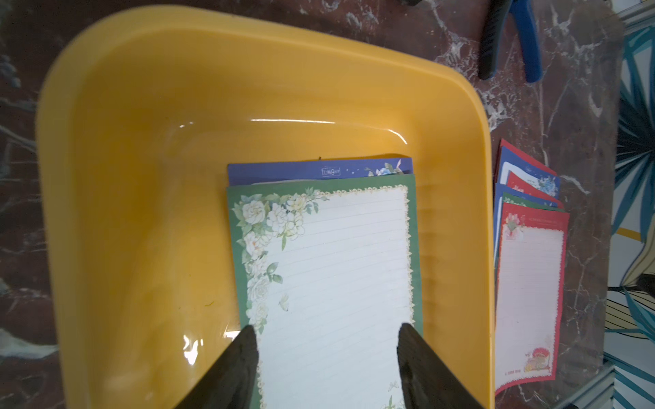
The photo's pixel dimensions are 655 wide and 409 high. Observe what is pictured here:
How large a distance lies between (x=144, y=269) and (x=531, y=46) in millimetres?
480

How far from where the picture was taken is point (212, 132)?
153 mm

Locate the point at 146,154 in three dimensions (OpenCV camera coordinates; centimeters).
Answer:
(-10.3, -2.6, 13.0)

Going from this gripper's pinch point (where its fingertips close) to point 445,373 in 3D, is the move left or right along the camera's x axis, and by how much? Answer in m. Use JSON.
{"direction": "right", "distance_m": 0.035}

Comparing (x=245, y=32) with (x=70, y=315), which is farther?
(x=245, y=32)

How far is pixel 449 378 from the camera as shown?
0.216ft

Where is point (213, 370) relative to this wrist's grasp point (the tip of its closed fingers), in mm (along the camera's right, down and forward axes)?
(-35, -3, -26)

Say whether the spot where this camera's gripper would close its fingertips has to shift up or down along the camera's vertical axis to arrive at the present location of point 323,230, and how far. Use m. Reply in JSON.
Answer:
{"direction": "up", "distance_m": 0.029}

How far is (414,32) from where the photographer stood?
0.770 ft

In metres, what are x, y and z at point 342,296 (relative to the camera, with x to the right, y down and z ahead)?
(0.013, 0.076, 0.199)

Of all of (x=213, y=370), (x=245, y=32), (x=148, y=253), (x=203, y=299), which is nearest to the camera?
(x=213, y=370)

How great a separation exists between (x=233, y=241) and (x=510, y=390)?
458 mm

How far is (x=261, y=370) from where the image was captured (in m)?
0.168

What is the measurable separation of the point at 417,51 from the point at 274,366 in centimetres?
30.1

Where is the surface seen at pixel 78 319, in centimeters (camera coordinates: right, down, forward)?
(-8.7, 3.8, 8.0)

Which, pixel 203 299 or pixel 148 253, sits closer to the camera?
pixel 148 253

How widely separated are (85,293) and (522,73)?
482mm

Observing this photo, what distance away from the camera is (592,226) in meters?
0.452

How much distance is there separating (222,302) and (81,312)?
84 millimetres

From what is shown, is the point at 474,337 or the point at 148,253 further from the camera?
the point at 474,337

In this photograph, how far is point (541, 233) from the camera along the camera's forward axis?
35.2 centimetres

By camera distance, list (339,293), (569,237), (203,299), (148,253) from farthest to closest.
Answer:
(569,237) > (339,293) > (203,299) > (148,253)

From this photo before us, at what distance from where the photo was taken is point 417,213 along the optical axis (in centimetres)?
23.1

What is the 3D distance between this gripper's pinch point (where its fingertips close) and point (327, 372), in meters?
0.131

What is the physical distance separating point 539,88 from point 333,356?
45.1cm

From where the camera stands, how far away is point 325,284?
0.191 metres

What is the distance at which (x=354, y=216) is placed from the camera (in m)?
0.201
